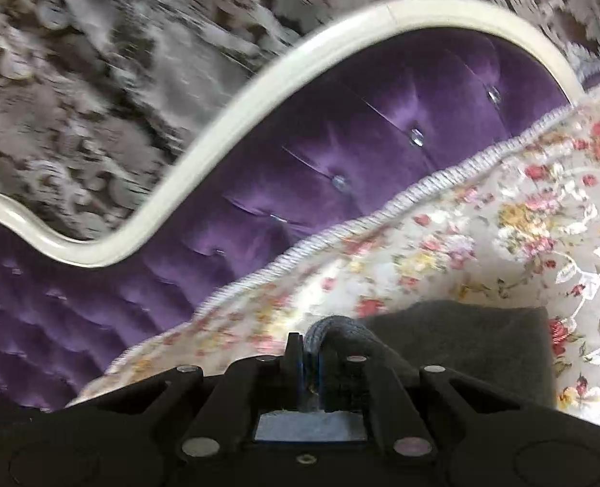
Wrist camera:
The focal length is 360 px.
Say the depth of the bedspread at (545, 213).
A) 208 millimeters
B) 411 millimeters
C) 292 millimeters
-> A
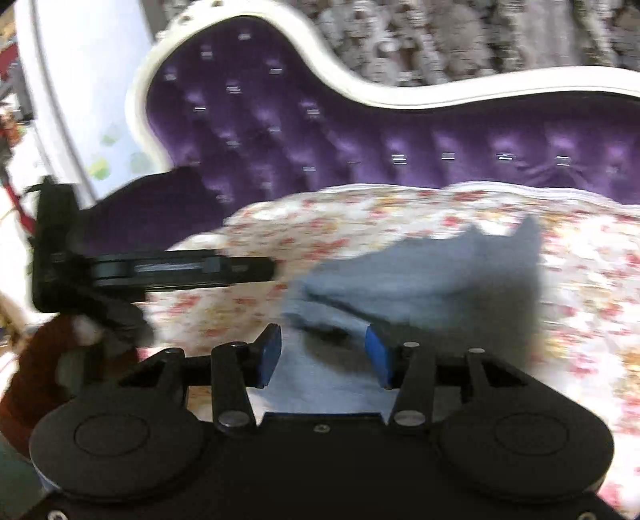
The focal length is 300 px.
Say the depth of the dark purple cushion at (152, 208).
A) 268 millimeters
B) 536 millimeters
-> B
